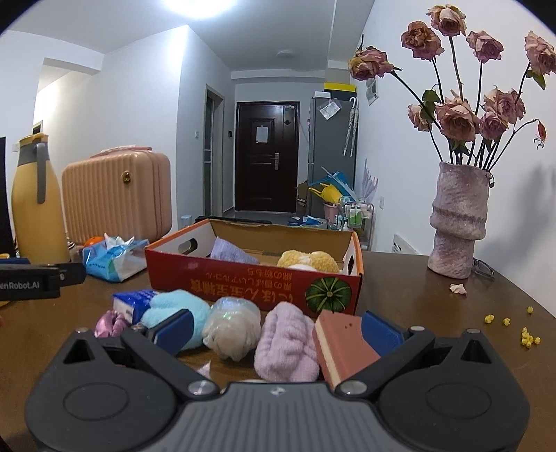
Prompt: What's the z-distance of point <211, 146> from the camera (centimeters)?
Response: Looks like 379.1 cm.

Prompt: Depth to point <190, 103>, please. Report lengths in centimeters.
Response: The depth is 266.6 cm.

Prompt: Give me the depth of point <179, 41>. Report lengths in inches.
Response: That's 82.9 in.

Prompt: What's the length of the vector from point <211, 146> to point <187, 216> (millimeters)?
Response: Around 1433 mm.

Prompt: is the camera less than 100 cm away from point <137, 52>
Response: no

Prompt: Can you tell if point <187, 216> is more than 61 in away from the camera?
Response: yes

